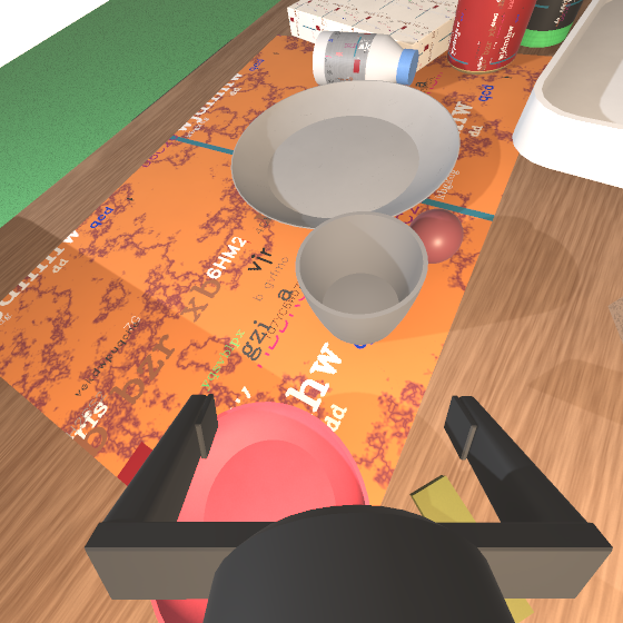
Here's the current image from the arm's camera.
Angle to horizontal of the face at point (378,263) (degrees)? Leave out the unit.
80
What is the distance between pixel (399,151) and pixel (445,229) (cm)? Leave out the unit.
13.8
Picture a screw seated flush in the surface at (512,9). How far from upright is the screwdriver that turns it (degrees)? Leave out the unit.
90
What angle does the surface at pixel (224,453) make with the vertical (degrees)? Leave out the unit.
55
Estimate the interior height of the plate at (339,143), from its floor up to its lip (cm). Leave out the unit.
2.0
